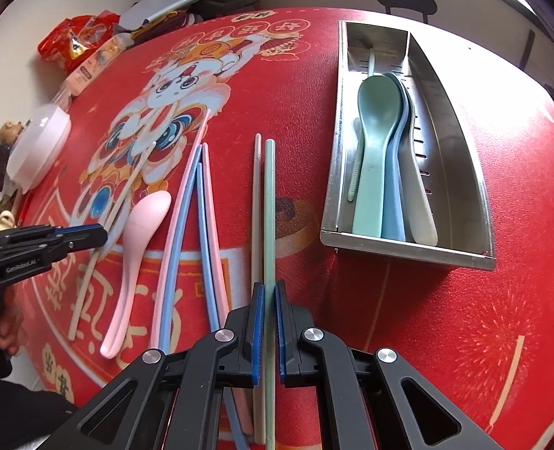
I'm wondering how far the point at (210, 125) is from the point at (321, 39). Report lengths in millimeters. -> around 211 millimeters
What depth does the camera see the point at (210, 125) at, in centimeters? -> around 20 centimeters
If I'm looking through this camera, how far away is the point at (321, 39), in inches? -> around 10 inches
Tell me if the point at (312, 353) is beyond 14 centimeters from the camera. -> no
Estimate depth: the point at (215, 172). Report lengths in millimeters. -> around 179 millimeters
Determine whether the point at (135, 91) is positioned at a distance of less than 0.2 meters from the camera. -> no
